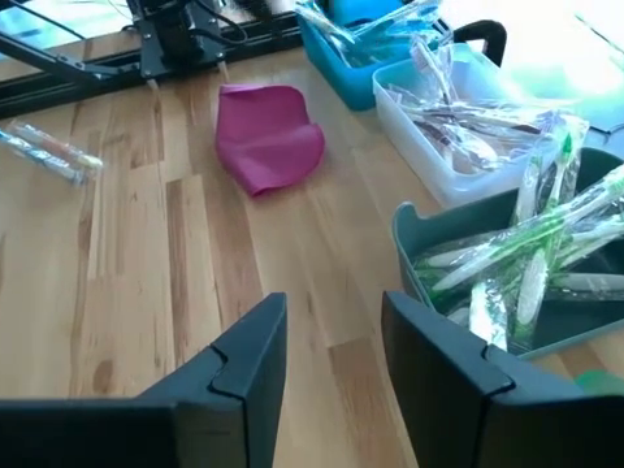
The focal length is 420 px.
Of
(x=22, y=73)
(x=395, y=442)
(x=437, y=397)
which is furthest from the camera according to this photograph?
(x=22, y=73)

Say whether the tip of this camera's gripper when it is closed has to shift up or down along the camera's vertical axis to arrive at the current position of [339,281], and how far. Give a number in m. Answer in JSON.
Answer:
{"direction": "down", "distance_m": 0.026}

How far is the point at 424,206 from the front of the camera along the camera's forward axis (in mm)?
443

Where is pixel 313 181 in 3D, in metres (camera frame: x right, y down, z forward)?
(0.002, -0.059, 0.477)

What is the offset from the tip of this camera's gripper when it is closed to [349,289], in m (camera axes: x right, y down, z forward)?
(0.026, 0.033, 0.285)

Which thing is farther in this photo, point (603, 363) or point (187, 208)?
point (187, 208)

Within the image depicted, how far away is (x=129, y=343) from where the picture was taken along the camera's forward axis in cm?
38.1

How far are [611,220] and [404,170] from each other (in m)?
0.20

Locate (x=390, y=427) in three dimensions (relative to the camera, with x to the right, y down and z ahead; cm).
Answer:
(6.0, 14.7, 32.2)

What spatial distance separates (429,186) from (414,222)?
10.0cm

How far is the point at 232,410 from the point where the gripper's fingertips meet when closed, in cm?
6.0

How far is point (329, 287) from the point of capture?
0.40 metres

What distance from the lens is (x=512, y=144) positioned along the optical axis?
398 millimetres

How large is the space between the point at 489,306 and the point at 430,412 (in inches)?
9.77

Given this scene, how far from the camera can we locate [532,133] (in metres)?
0.39

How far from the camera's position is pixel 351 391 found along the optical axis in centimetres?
34.0

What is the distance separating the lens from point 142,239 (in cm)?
45.1

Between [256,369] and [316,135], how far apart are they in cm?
43.5

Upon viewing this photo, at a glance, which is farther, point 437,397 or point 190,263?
point 190,263

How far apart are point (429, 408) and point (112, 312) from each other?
0.39 metres

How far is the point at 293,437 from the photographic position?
0.32 metres

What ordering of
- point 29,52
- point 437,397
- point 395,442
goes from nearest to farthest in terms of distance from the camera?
point 437,397, point 395,442, point 29,52

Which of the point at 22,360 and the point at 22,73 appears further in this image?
the point at 22,73

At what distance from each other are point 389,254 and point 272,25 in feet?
1.47

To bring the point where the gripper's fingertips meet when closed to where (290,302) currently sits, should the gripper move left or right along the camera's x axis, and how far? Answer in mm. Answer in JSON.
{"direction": "left", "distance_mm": 28}

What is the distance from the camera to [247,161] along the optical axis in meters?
0.48

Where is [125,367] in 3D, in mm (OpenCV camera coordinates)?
(-165, 118, 368)
